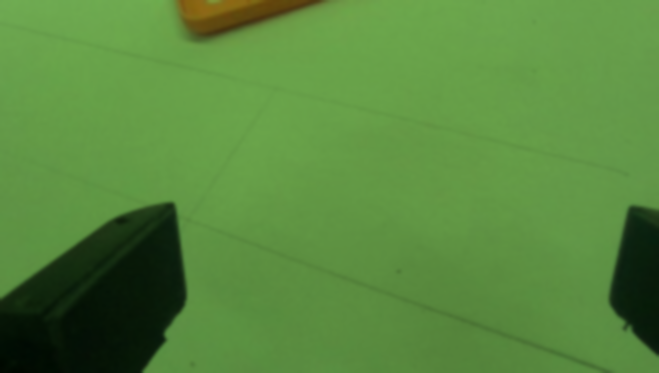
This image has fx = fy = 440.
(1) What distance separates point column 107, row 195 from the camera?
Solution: 23.6 cm.
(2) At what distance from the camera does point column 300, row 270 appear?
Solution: 19.6 cm.
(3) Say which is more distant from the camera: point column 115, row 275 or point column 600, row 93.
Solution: Point column 600, row 93.
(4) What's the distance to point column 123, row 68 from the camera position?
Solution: 29.0 cm.
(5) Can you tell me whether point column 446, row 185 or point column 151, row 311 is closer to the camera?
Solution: Point column 151, row 311.
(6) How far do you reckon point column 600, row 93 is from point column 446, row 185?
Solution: 10.0 cm.
